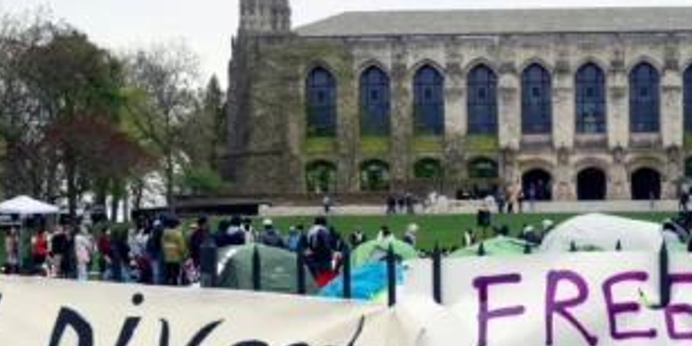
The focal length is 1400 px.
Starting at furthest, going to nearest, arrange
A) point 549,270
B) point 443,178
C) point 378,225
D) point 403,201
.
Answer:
point 443,178, point 403,201, point 378,225, point 549,270

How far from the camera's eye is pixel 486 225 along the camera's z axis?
39.9 m

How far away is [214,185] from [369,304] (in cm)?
6802

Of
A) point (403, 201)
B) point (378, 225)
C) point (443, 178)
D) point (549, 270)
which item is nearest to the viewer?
point (549, 270)

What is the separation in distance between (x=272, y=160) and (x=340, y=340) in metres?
76.5

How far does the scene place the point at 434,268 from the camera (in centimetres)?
369

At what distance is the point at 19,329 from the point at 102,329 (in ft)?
0.78

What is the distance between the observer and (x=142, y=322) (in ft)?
12.6

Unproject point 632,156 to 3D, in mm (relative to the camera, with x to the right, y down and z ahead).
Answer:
(16255, -961, 79131)

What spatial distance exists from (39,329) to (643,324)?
1.65 meters

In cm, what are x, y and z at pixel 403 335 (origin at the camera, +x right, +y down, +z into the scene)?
(15, 43, 369)

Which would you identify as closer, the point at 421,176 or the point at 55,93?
the point at 55,93

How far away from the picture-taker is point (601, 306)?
3.71 metres

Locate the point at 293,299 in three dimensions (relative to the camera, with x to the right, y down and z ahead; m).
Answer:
(-0.14, 0.34, 3.71)

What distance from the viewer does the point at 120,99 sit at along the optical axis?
196 feet

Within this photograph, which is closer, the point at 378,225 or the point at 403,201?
the point at 378,225

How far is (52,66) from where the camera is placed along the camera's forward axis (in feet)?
185

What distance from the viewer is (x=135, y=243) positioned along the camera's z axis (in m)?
28.6

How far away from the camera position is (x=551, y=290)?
147 inches

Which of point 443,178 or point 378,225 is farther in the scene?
point 443,178

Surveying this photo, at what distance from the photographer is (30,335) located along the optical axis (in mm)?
3877

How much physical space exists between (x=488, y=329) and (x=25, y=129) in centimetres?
5532

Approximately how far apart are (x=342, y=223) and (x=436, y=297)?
48897 mm
